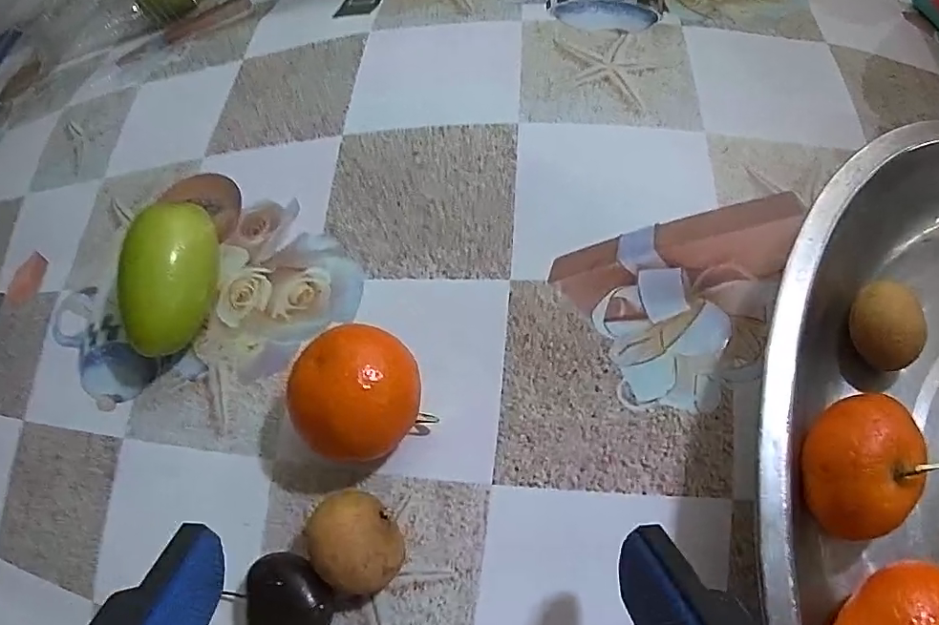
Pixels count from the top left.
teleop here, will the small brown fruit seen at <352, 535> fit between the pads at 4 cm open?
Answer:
yes
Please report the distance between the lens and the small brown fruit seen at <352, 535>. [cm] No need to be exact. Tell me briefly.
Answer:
Somewhere near 14 cm.
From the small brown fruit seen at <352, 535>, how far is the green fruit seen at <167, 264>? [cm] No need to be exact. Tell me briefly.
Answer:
Estimated: 11 cm.
